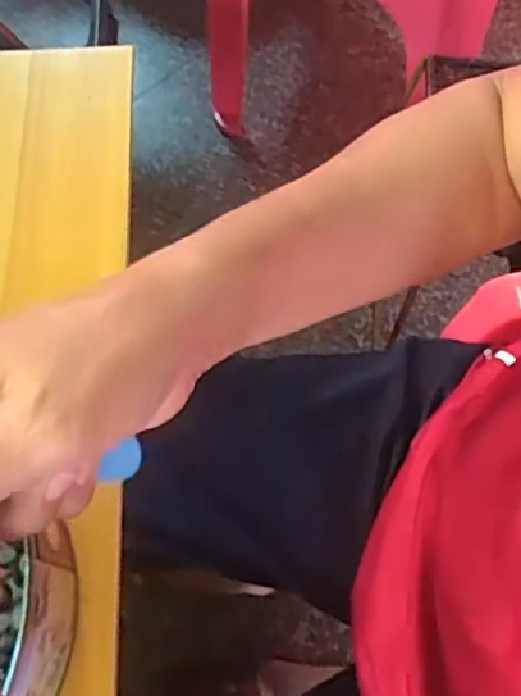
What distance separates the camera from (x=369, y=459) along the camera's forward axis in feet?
1.658

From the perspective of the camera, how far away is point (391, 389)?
50.2 cm

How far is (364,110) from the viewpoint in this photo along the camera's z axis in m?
1.145

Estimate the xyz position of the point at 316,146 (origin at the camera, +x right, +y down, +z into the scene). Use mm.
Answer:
(86, -317, 1100)

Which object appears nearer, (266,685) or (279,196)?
(279,196)

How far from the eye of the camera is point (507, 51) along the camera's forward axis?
118.0 cm

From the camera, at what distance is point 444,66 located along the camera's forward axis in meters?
0.742

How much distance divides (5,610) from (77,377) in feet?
0.543

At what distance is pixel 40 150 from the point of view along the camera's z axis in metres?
0.484

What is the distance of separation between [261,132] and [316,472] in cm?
72.9

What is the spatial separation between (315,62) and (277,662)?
891 mm

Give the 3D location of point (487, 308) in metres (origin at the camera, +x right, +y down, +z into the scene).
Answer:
(0.159, -0.031, 0.520)

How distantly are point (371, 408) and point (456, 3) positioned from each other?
665 mm

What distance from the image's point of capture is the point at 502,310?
20.06 inches

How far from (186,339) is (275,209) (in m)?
0.062

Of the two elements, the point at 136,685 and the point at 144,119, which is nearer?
the point at 136,685

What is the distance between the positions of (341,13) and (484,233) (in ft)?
3.180

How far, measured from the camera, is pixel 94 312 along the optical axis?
227 mm

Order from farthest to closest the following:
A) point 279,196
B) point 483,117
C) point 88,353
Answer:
point 483,117
point 279,196
point 88,353

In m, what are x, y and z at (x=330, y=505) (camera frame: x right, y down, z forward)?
(0.047, 0.104, 0.510)

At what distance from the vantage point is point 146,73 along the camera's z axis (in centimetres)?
115.8

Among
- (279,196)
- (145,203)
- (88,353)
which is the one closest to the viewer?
(88,353)

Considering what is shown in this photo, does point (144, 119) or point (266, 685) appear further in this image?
point (144, 119)
